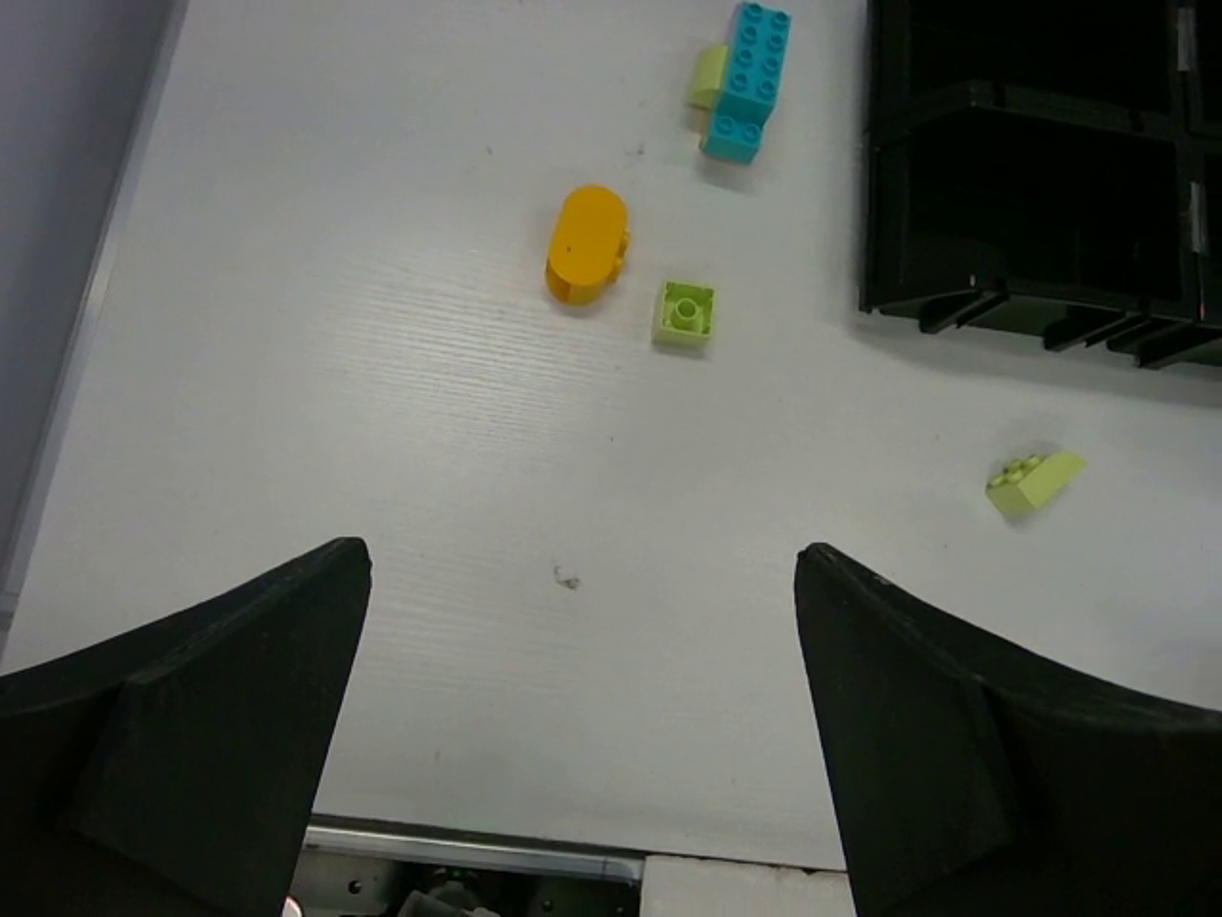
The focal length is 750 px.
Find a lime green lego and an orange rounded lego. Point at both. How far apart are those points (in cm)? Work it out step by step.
Lime green lego: at (1033, 478), depth ≈ 44.0 cm
Orange rounded lego: at (587, 249), depth ≈ 42.1 cm
Gap in the image plane ≈ 29.5 cm
Depth gap = 44.0 - 42.1 = 1.9 cm
Straight-line distance = sqrt(gap in the image plane^2 + depth gap^2) = sqrt(29.5^2 + 1.9^2) = 29.6 cm
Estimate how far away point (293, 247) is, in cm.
43.3
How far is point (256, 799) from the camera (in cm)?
10.3
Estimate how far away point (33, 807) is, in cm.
6.3
